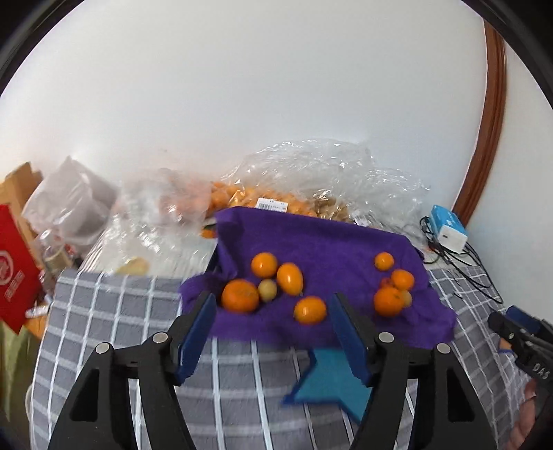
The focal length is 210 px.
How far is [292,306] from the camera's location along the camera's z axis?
0.252 metres

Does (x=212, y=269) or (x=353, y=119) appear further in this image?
(x=353, y=119)

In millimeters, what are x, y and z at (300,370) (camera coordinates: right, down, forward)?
(28, 137, 193)

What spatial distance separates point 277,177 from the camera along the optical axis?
1.325 ft

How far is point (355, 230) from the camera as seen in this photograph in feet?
1.176

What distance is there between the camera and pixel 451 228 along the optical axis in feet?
1.279

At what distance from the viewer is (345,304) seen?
0.094m

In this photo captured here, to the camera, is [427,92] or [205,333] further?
[427,92]

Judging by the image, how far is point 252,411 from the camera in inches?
6.03

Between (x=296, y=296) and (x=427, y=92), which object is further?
(x=427, y=92)

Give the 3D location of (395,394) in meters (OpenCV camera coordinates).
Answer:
(0.037, 0.047, 0.043)

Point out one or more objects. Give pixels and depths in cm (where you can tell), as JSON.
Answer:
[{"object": "purple cloth", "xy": [325, 242], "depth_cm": 35.7}, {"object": "small greenish fruit", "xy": [268, 290], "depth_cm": 24.3}, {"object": "red box", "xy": [14, 273]}]

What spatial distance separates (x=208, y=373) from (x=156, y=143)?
45.1cm

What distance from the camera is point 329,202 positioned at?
16.04 inches

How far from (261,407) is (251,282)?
0.157 meters

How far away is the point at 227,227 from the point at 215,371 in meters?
0.191

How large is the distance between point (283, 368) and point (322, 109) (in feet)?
1.480

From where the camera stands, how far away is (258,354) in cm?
20.3
